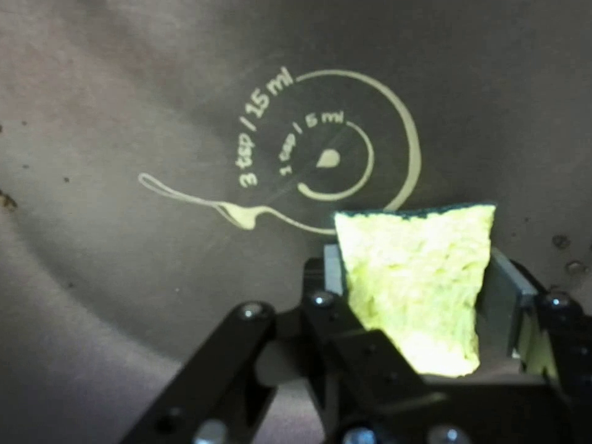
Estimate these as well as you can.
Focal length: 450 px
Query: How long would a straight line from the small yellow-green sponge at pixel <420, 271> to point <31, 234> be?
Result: roughly 13.8cm
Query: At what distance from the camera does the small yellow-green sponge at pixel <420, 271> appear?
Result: Approximately 14.7cm.
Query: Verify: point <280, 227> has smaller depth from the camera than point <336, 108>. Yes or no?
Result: No.
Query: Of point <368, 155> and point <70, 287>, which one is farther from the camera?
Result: That would be point <70, 287>.
